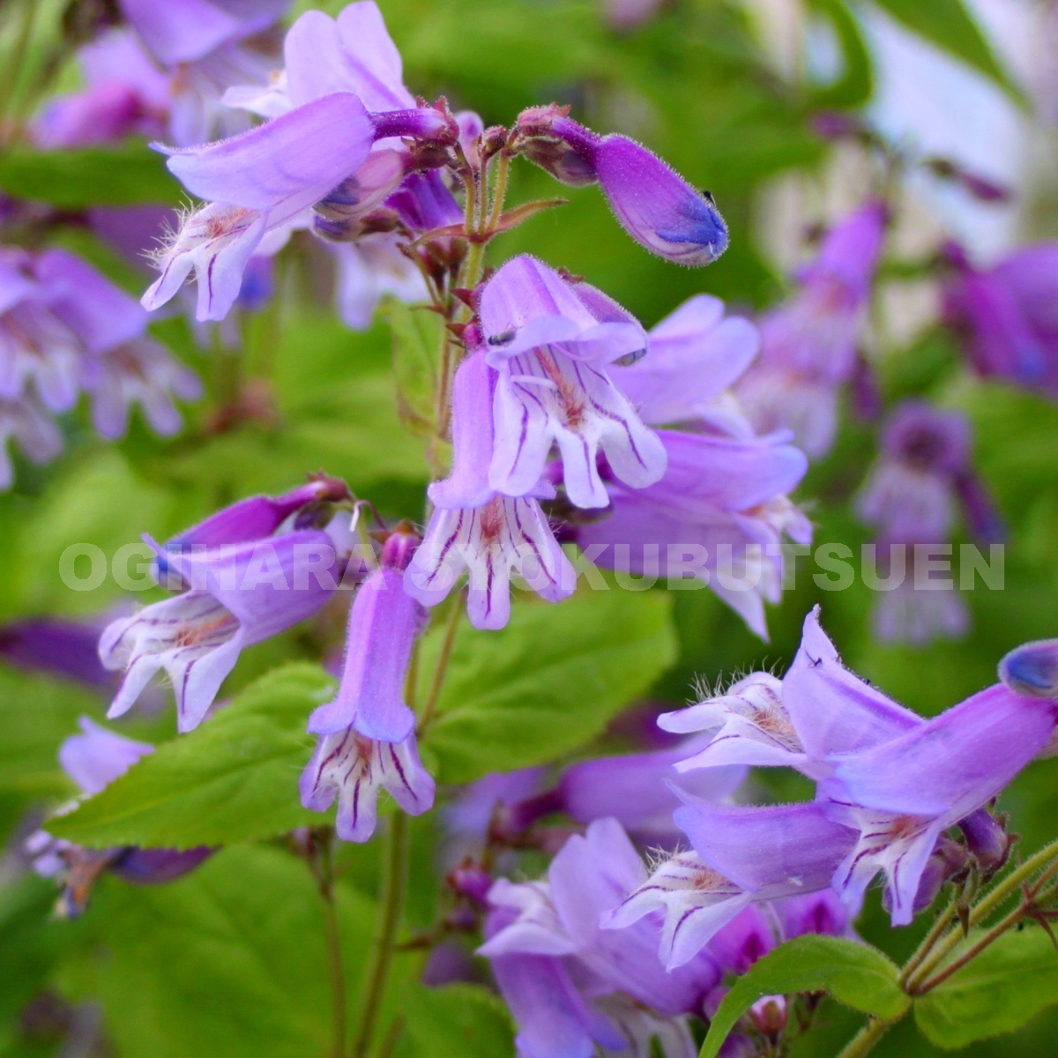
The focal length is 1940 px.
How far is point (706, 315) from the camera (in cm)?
20.1
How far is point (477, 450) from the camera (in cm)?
16.8
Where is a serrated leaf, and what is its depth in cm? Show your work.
Pixel: (213, 776)
Edge pixels: (78, 843), (332, 693)
Span in pixels = sqrt((332 - 78)^2 + (843 - 693)^2) = 295 px
Real span: about 2.9 cm
Depth = focal length * real span / span in pixels = 1940 * 2.9 / 295 = 19.1 cm
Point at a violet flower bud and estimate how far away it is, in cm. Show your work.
Pixel: (628, 185)
Edge pixels: (522, 113), (723, 250)
Span in pixels = sqrt((723 - 522)^2 + (250 - 113)^2) = 243 px
Real span: about 2.2 cm
Depth = focal length * real span / span in pixels = 1940 * 2.2 / 243 = 17.6 cm
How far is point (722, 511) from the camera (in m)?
0.192
